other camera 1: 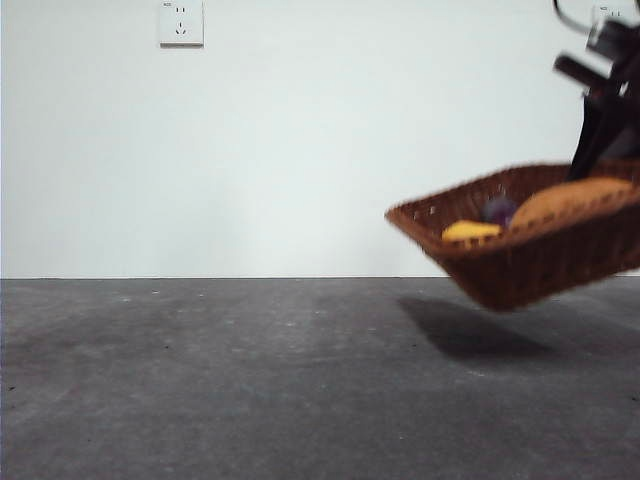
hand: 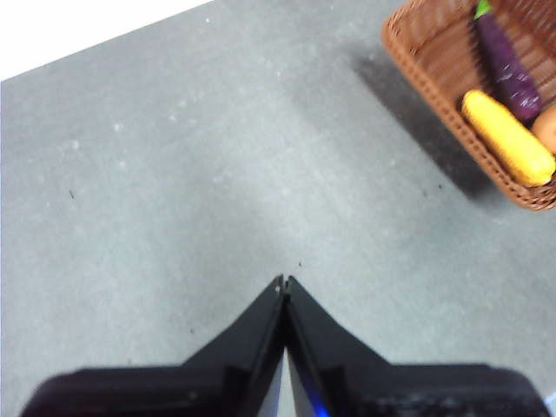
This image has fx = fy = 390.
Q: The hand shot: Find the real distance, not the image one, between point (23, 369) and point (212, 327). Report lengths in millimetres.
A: 214 millimeters
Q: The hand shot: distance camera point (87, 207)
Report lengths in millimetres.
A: 539 millimeters
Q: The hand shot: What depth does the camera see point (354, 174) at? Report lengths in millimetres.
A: 541 millimeters
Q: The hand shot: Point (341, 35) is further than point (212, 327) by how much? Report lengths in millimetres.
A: 225 millimeters
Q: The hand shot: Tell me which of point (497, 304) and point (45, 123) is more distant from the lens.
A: point (45, 123)
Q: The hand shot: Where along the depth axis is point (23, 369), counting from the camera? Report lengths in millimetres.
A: 441 millimeters
